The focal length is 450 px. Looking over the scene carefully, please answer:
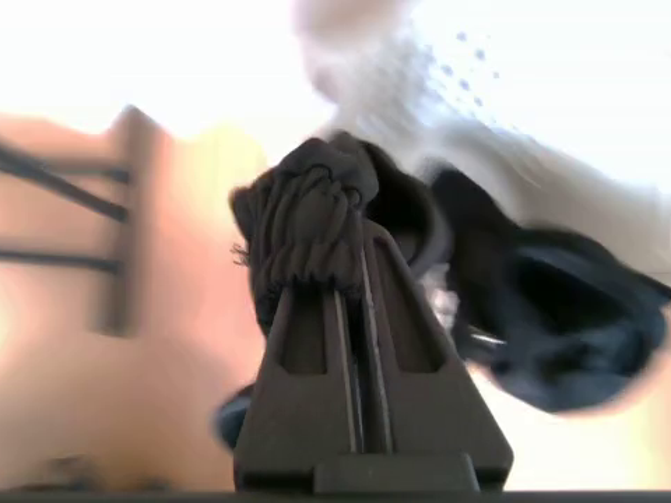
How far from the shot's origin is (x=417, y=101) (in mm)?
700

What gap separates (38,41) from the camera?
2.167ft

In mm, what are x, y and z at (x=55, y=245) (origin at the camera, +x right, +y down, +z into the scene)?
(-516, -12, 805)

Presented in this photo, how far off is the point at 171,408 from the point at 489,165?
0.685 m

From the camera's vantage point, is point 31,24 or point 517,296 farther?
point 31,24

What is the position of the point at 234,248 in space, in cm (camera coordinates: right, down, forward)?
(-18.2, -0.7, 80.5)

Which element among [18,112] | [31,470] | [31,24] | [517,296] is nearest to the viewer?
[517,296]

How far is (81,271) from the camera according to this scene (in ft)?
2.615

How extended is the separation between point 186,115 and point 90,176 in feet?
0.705

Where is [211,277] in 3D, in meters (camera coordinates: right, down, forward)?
(-0.221, 0.046, 0.799)

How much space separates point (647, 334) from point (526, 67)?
1.179 feet

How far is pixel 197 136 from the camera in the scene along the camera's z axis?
2.776 ft

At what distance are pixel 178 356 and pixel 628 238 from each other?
688 mm

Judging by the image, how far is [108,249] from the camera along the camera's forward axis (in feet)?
2.637

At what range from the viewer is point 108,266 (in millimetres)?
790

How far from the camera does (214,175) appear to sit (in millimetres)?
833

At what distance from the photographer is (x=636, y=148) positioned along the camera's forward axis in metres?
0.561

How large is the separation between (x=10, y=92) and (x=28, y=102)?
0.115 feet

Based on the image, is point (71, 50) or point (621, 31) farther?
point (71, 50)

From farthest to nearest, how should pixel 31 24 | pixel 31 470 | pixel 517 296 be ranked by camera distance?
pixel 31 470 > pixel 31 24 > pixel 517 296

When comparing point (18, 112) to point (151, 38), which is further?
point (18, 112)

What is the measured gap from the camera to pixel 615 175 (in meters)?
0.596

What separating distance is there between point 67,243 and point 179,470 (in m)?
0.449
